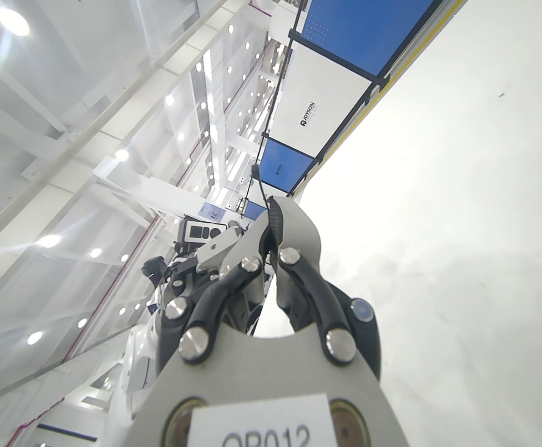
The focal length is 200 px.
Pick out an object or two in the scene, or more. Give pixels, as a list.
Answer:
- zip tie [258,181]

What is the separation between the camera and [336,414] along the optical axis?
0.156 feet

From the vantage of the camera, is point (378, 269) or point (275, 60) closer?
point (378, 269)

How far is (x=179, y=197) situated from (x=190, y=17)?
13.904ft

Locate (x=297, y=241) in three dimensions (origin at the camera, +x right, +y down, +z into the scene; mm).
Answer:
(12, 15, 102)

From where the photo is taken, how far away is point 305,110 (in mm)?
2534

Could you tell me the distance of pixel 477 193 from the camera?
14.6cm

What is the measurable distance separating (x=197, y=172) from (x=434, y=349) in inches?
265.41

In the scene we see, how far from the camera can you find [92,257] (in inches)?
159.84

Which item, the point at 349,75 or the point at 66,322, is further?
the point at 66,322

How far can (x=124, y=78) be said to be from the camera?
3.63 meters

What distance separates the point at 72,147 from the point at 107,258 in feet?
8.61

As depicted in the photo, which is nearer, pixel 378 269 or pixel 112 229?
pixel 378 269

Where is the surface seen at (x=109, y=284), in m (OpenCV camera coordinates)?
(-4.178, 1.793, 4.687)

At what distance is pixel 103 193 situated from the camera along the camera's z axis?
387.5 cm

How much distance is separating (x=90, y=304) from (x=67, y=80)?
4.56 metres

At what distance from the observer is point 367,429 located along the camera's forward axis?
0.04 meters

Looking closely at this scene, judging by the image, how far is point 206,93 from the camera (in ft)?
17.32
